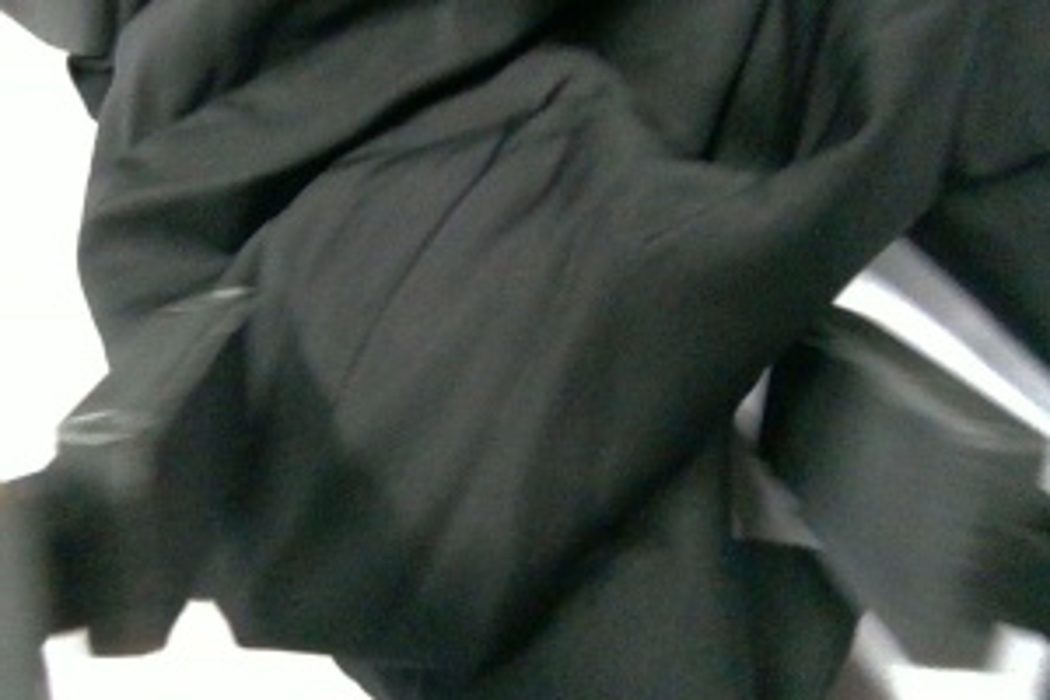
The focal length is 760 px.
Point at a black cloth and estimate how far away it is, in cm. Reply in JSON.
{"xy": [530, 106], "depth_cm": 9.7}
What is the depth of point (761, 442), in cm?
8.5
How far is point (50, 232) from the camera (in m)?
0.178
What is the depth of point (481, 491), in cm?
6.7
